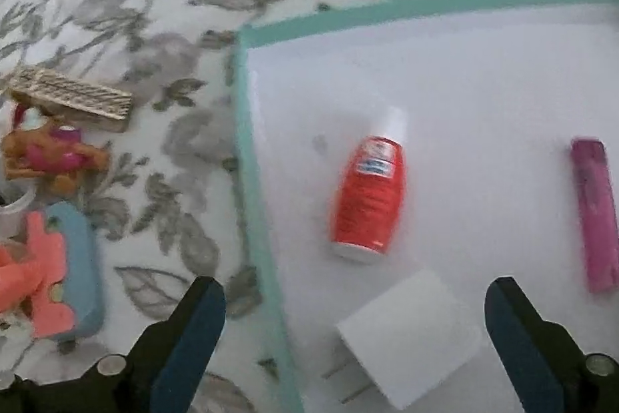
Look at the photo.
Trimming the picture strip by strip from its bottom, does the orange-red glue bottle at (368, 198) survive longer than the white plug adapter? yes
If the picture were flipped upside down, would the white plug adapter be above the orange-red glue bottle at (368, 198)? yes
If the orange-red glue bottle at (368, 198) and the pink lighter are sorted by x with reverse=True, which ends up last, the pink lighter or the orange-red glue bottle at (368, 198)? the orange-red glue bottle
Counting objects from the left edge of the photo, would the orange-red glue bottle at (368, 198) be counted before the pink lighter? yes
